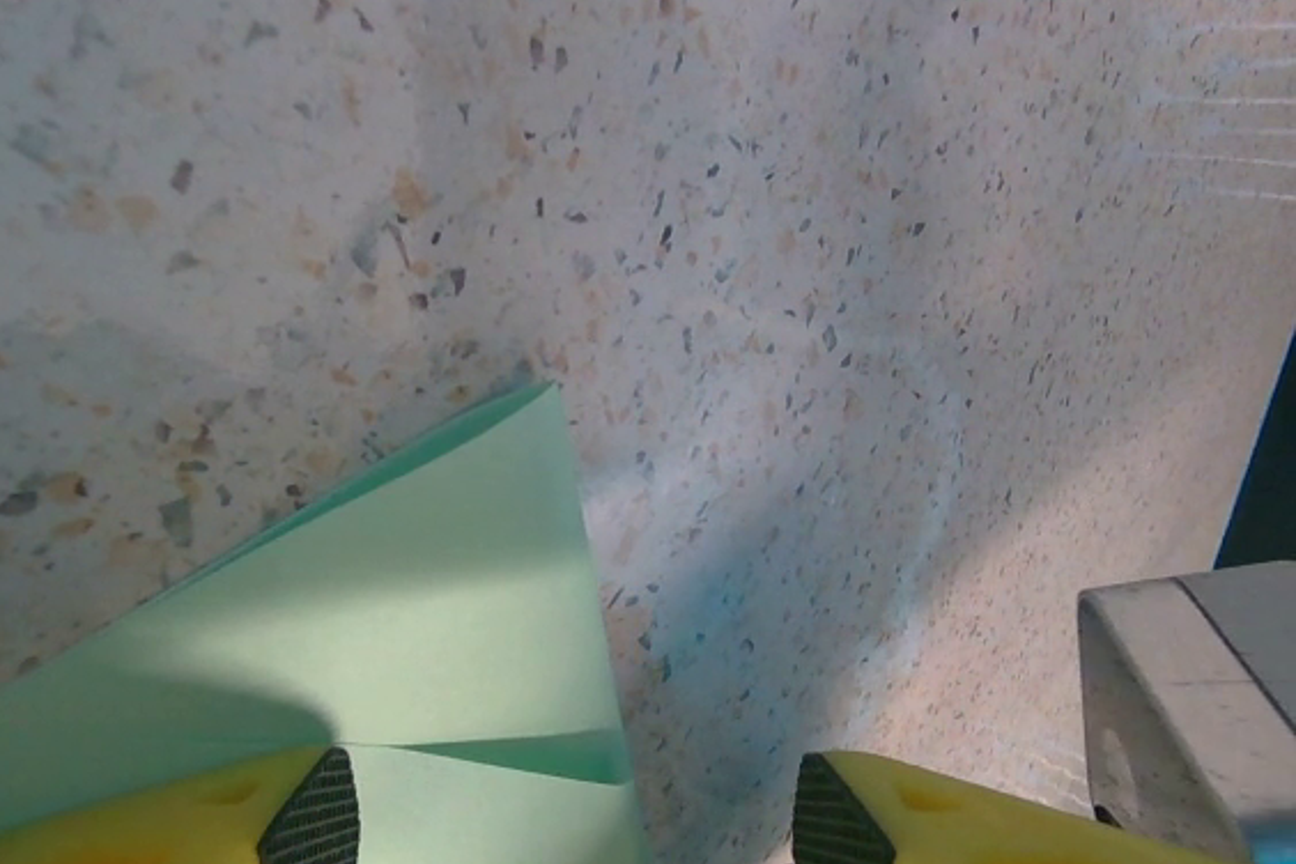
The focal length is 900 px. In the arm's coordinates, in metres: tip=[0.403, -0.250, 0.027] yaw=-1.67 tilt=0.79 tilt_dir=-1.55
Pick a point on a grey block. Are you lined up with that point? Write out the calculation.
Grey block: at (1196, 695)
Going straight down, the gripper lands at: (463, 710)
Offset right in the picture ~ 0.042 m
Offset up in the picture ~ 0.013 m
Picture right, in the arm's axes = (cos(yaw), sin(yaw)) = (cos(-1.67), sin(-1.67)) = (-0.099, -0.995)
Picture up, in the arm's axes = (-sin(yaw), cos(yaw)) = (0.995, -0.099)
Move = offset right * picture right + offset up * picture up = 0.042 * (-0.099, -0.995) + 0.013 * (0.995, -0.099) = (0.009, -0.043) m
Target = tip + move = (0.403, -0.250) + (0.009, -0.043) = (0.412, -0.293) m
Length of the move = sqrt(0.009**2 + (-0.043)**2) = 0.044 m
Lined up (within 0.02 m)? 0.044 >= 0.02, so no
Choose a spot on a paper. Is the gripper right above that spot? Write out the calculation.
Paper: at (400, 623)
Going straight down, the gripper lands at: (463, 710)
Offset right in the picture ~ -0.008 m
Offset up in the picture ~ 0.015 m
Picture right, in the arm's axes = (cos(yaw), sin(yaw)) = (cos(-1.67), sin(-1.67)) = (-0.099, -0.995)
Picture up, in the arm's axes = (-sin(yaw), cos(yaw)) = (0.995, -0.099)
Move = offset right * picture right + offset up * picture up = -0.008 * (-0.099, -0.995) + 0.015 * (0.995, -0.099) = (0.016, 0.006) m
Target = tip + move = (0.403, -0.250) + (0.016, 0.006) = (0.419, -0.244) m
Length of the move = sqrt(0.016**2 + 0.006**2) = 0.017 m
Lined up (within 0.02 m)? 0.017 < 0.02, so yes
